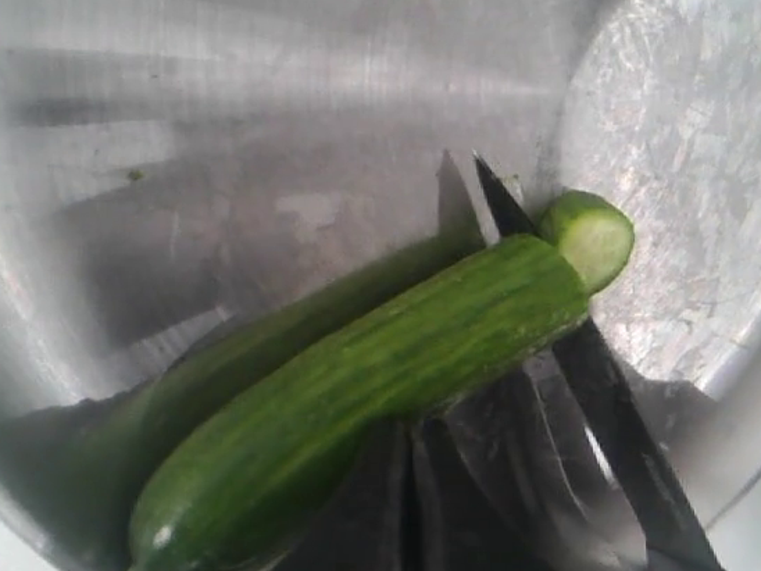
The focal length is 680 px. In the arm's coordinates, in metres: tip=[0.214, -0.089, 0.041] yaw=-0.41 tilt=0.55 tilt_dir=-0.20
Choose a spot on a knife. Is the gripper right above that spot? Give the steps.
Knife: at (610, 400)
Spot straight below the gripper: (341, 413)
Gap right in the image ≈ 0.057 m
Gap up in the image ≈ -0.001 m
Image right, in the arm's axes = (cos(yaw), sin(yaw)) = (cos(-0.41), sin(-0.41)) = (0.917, -0.399)
Image up, in the arm's axes = (-sin(yaw), cos(yaw)) = (0.399, 0.917)
Move = gap right × image right + gap up × image up = 0.057 × (0.917, -0.399) + (-0.001) × (0.399, 0.917) = (0.052, -0.024) m
Target = tip + move = (0.214, -0.089) + (0.052, -0.024) = (0.266, -0.113) m
Length of the move = √(0.052² + (-0.024)²) = 0.057 m
Lined up (within 0.02 m)? 0.057 ≥ 0.02, so no
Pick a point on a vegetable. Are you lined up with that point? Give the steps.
Vegetable: at (372, 395)
Spot straight below the gripper: (341, 413)
Gap right in the image ≈ -0.007 m, after correcting for the viewing angle (in raw pixels, the point is right of the landing spot)
Gap up in the image ≈ 0.017 m
Image right, in the arm's axes = (cos(yaw), sin(yaw)) = (cos(-0.41), sin(-0.41)) = (0.917, -0.399)
Image up, in the arm's axes = (-sin(yaw), cos(yaw)) = (0.399, 0.917)
Move = gap right × image right + gap up × image up = -0.007 × (0.917, -0.399) + 0.017 × (0.399, 0.917) = (0.000, 0.018) m
Target = tip + move = (0.214, -0.089) + (0.000, 0.018) = (0.214, -0.071) m
Length of the move = √(0.000² + 0.018²) = 0.018 m
Lined up (within 0.02 m)? 0.018 < 0.02, so yes
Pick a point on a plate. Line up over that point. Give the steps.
Plate: at (707, 152)
Spot straight below the gripper: (341, 413)
Gap right in the image ≈ 0.104 m
Gap up in the image ≈ 0.051 m
Image right, in the arm's axes = (cos(yaw), sin(yaw)) = (cos(-0.41), sin(-0.41)) = (0.917, -0.399)
Image up, in the arm's axes = (-sin(yaw), cos(yaw)) = (0.399, 0.917)
Move = gap right × image right + gap up × image up = 0.104 × (0.917, -0.399) + 0.051 × (0.399, 0.917) = (0.116, 0.005) m
Target = tip + move = (0.214, -0.089) + (0.116, 0.005) = (0.330, -0.084) m
Length of the move = √(0.116² + 0.005²) = 0.116 m
Lined up before the move (within 0.02 m)? 0.116 ≥ 0.02, so no
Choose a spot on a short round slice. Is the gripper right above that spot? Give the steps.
Short round slice: at (589, 235)
Spot straight below the gripper: (341, 413)
Gap right in the image ≈ 0.052 m
Gap up in the image ≈ 0.035 m
Image right, in the arm's axes = (cos(yaw), sin(yaw)) = (cos(-0.41), sin(-0.41)) = (0.917, -0.399)
Image up, in the arm's axes = (-sin(yaw), cos(yaw)) = (0.399, 0.917)
Move = gap right × image right + gap up × image up = 0.052 × (0.917, -0.399) + 0.035 × (0.399, 0.917) = (0.062, 0.011) m
Target = tip + move = (0.214, -0.089) + (0.062, 0.011) = (0.276, -0.078) m
Length of the move = √(0.062² + 0.011²) = 0.063 m
Lined up (within 0.02 m)? 0.063 ≥ 0.02, so no
